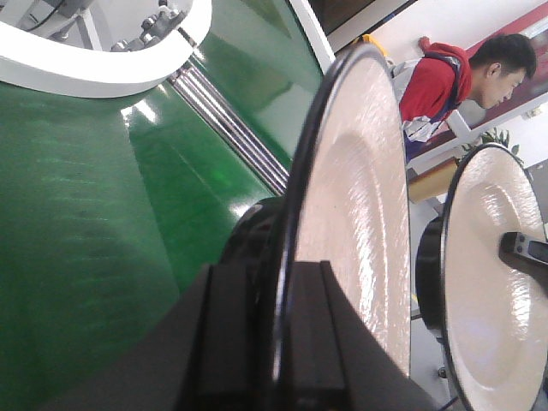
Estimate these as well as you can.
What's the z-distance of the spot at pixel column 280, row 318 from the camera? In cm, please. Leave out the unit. 8.4
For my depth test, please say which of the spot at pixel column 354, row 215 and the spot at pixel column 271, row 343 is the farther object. spot at pixel column 354, row 215
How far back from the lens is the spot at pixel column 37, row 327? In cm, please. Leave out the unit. 32.5
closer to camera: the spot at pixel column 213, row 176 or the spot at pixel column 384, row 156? spot at pixel column 384, row 156
